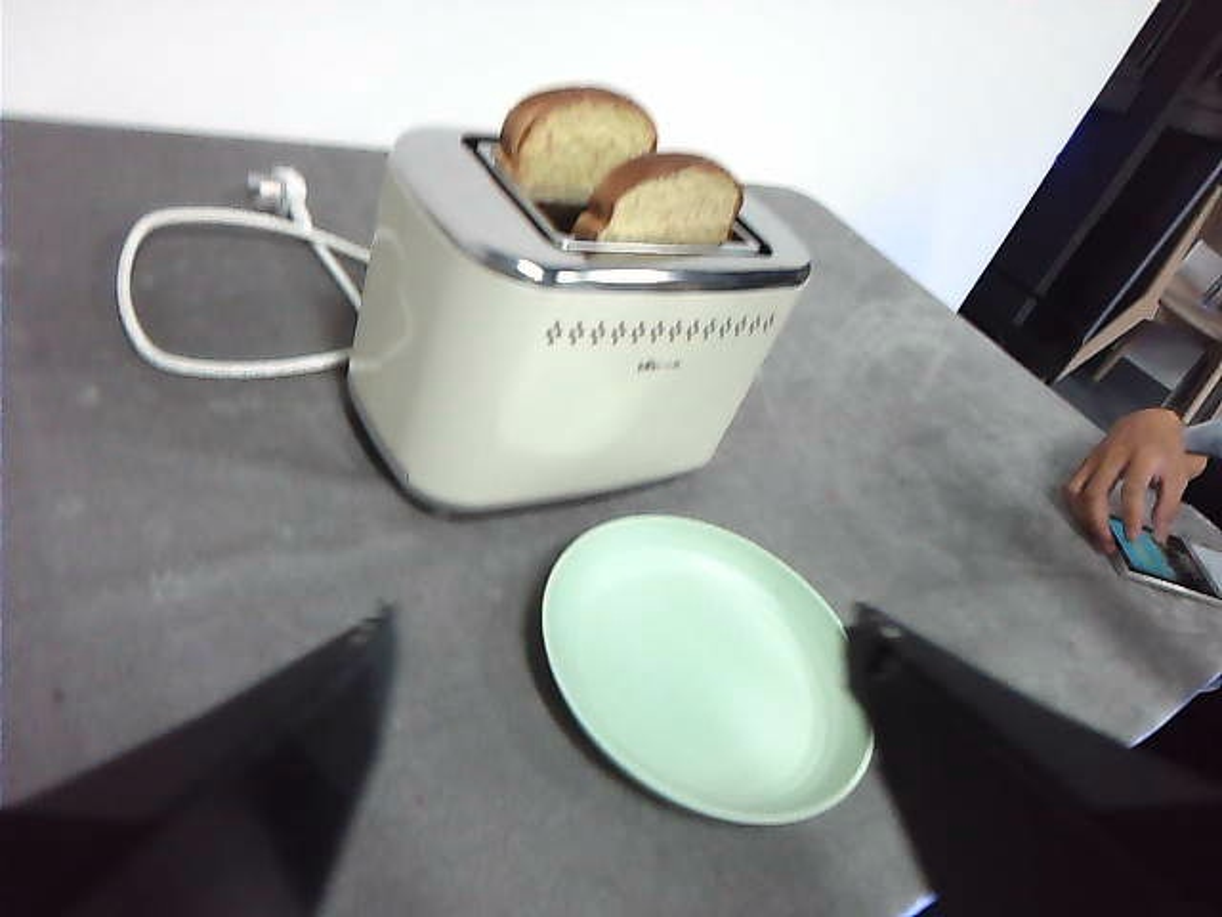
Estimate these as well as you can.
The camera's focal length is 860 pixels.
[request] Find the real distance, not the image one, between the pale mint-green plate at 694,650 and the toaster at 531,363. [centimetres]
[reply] 19.0
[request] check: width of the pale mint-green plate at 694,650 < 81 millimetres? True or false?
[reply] False.
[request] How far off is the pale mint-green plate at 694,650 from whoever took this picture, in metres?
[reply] 0.499
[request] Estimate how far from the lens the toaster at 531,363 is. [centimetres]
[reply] 44.4
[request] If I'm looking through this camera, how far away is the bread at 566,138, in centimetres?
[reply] 48.5
